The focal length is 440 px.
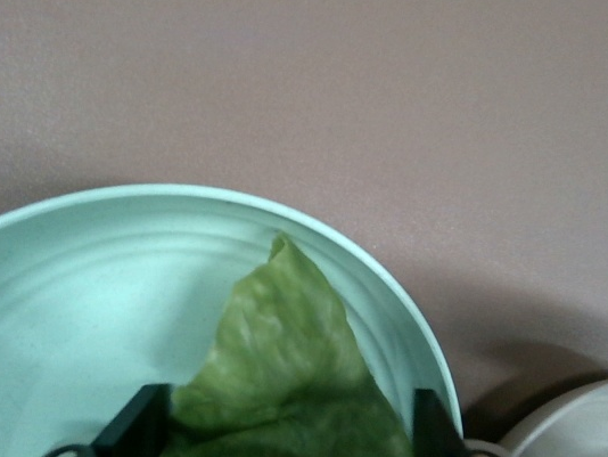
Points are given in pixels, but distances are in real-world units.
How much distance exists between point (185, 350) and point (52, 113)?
0.277 ft

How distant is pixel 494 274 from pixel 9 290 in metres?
0.17

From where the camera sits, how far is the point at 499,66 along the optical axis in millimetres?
183

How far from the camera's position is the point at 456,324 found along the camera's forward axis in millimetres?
178

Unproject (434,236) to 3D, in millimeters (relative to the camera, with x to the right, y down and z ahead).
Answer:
(52, 3, 175)

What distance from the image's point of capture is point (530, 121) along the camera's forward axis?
18.7 cm

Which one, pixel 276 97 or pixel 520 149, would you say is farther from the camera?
pixel 520 149

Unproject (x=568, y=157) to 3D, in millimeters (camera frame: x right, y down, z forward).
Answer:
(118, -32, 193)

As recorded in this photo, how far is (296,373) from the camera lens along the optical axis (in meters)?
0.14

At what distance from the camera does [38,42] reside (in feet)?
0.45

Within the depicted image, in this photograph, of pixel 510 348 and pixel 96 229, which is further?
pixel 510 348

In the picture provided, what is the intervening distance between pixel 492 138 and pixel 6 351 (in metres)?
0.19

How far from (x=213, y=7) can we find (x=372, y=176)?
0.08 m

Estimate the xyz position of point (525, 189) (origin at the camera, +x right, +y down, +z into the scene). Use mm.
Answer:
(95, -17, 187)

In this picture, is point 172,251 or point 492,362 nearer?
point 172,251

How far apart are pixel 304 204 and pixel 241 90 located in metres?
0.04

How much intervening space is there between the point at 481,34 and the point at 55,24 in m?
0.15

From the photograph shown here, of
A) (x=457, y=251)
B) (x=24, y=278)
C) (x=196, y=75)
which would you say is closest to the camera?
(x=24, y=278)

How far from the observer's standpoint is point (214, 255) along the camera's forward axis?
5.70 inches

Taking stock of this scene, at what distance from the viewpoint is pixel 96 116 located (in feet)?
0.46

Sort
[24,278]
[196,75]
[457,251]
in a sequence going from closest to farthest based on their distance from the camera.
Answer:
[24,278] → [196,75] → [457,251]

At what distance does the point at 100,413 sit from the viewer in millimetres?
135

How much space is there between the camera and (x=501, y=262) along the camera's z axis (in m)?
0.18
